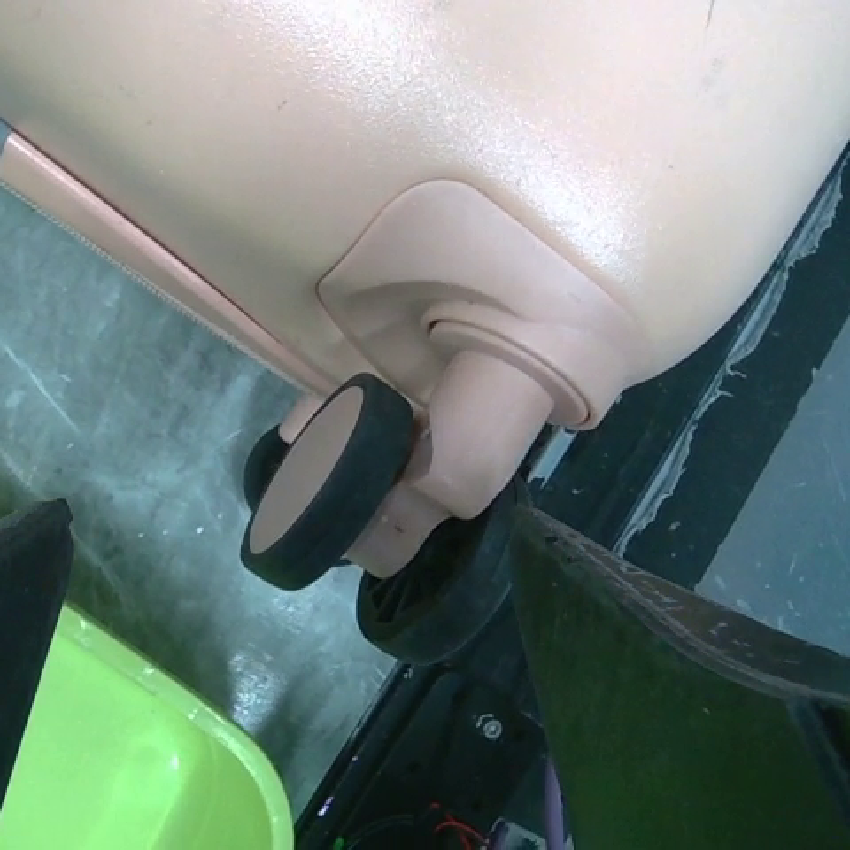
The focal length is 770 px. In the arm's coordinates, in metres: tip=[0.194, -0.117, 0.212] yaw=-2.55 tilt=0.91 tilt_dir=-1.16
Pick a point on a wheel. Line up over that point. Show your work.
Wheel: at (342, 464)
Spot straight below the gripper: (264, 506)
Gap right in the image ≈ 0.014 m
Gap up in the image ≈ 0.010 m
Image right, in the arm's axes = (cos(yaw), sin(yaw)) = (cos(-2.55), sin(-2.55)) = (-0.830, -0.558)
Image up, in the arm's axes = (-sin(yaw), cos(yaw)) = (0.558, -0.830)
Move = gap right · image right + gap up · image up = 0.014 · (-0.830, -0.558) + 0.010 · (0.558, -0.830) = (-0.006, -0.016) m
Target = tip + move = (0.194, -0.117) + (-0.006, -0.016) = (0.188, -0.133) m
Length of the move = √((-0.006)² + (-0.016)²) = 0.017 m
Lined up already (within 0.02 m)? 0.017 < 0.02, so yes
